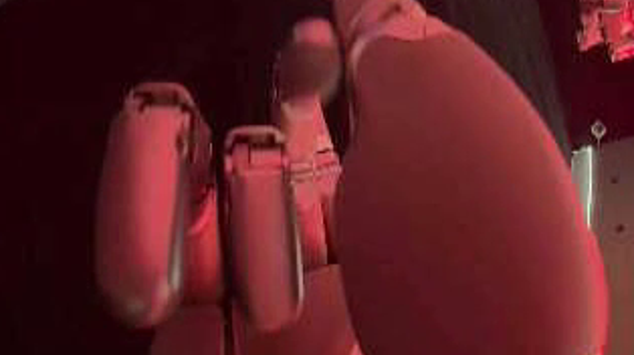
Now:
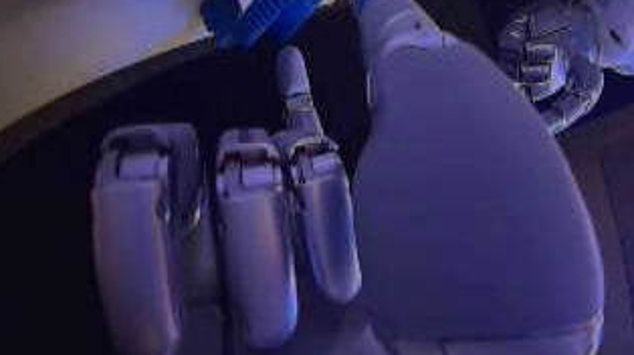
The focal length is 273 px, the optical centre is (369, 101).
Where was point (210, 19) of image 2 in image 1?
out of view
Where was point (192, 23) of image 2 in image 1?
out of view
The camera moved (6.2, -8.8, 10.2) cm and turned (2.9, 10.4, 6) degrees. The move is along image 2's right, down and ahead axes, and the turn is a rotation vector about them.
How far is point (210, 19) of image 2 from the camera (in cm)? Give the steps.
In image 1: out of view, so can't triangulate
Depth ≈ 12.6 cm
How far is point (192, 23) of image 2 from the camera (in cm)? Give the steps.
In image 1: out of view, so can't triangulate
Depth ≈ 13.4 cm
